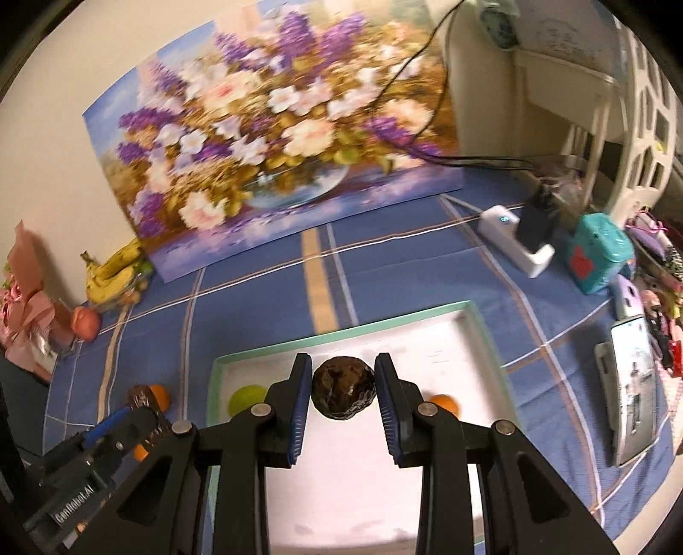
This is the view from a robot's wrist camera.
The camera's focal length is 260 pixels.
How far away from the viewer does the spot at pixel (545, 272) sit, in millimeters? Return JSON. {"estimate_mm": 273}
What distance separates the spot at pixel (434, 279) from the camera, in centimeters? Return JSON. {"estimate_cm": 30.7}
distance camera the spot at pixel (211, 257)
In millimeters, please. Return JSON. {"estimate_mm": 419}
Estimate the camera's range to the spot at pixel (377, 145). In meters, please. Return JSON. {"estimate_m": 0.346}
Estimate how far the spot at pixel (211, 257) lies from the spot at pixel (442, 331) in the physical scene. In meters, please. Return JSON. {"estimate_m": 0.385}
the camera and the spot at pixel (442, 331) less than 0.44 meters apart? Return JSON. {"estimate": true}
